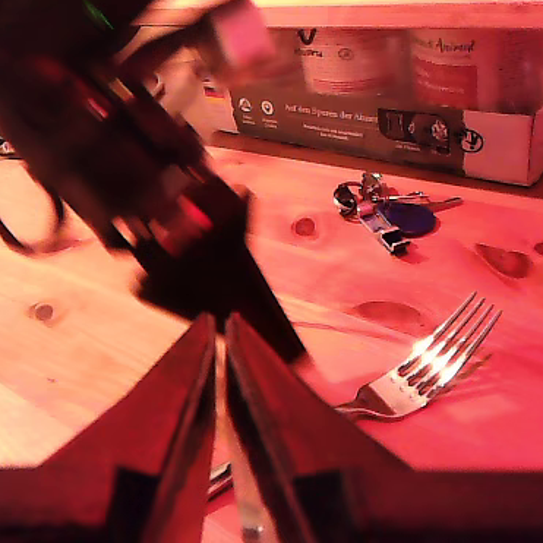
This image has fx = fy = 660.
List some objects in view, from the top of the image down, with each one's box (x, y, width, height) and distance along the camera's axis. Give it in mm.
- bunch of keys: [334, 171, 102, 84]; 466 mm
- silver metal fork: [208, 291, 294, 208]; 347 mm

